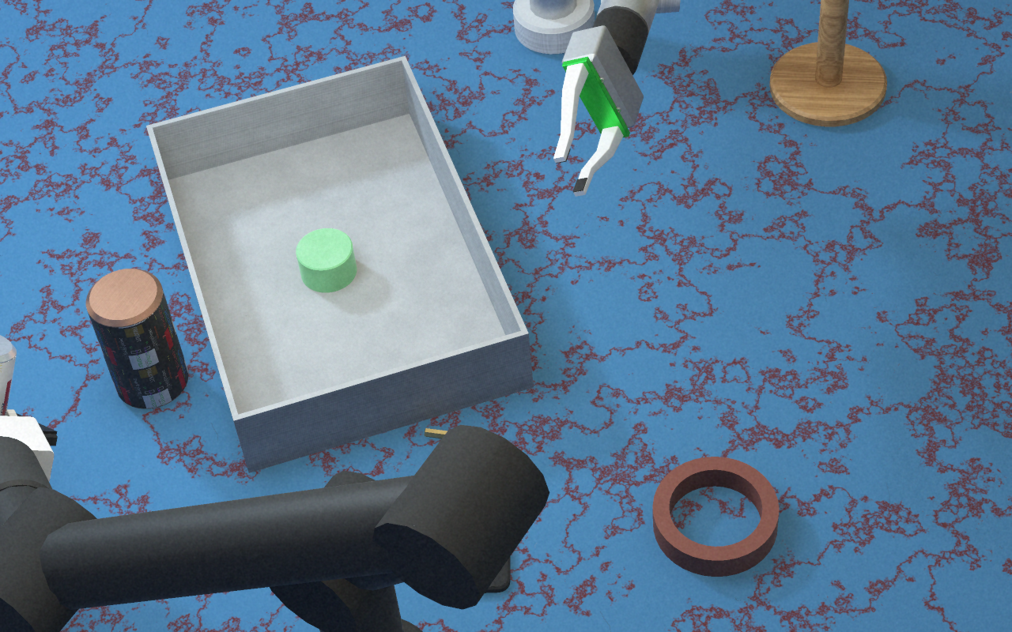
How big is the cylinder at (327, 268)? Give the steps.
Actual size ≈ 6.0 cm
Endpoints: (320, 229), (332, 291)
Apparent size = √((332 − 320)² + (291 − 229)²) = 63 px
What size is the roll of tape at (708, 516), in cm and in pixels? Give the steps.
Actual size ≈ 10.1 cm
Endpoints: (653, 516), (778, 516)
Apparent size = 778 − 653 = 125 px
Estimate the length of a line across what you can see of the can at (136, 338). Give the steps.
Actual size ≈ 6.4 cm
Endpoints: (102, 350), (174, 326)
Apparent size = √((174 − 102)² + (350 − 326)²) = 76 px
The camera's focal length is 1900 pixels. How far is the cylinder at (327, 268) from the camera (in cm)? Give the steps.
Distance from the camera = focal length × actual size ÷ apparent size = 1900 × 6.0 ÷ 63 = 181.0 cm
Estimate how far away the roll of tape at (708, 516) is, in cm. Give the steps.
Distance from the camera = focal length × actual size ÷ apparent size = 1900 × 10.1 ÷ 125 = 153.5 cm
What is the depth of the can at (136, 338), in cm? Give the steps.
Distance from the camera = focal length × actual size ÷ apparent size = 1900 × 6.4 ÷ 76 = 160.0 cm
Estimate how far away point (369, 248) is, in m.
1.799
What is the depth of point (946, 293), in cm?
171.9
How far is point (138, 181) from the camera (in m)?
1.883
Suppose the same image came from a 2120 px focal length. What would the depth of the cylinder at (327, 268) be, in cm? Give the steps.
Distance from the camera = focal length × actual size ÷ apparent size = 2120 × 6.0 ÷ 63 = 201.9 cm
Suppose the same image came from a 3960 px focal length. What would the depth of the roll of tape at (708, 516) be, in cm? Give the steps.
Distance from the camera = focal length × actual size ÷ apparent size = 3960 × 10.1 ÷ 125 = 320.0 cm
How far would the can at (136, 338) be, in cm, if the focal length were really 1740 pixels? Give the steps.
Distance from the camera = focal length × actual size ÷ apparent size = 1740 × 6.4 ÷ 76 = 146.5 cm
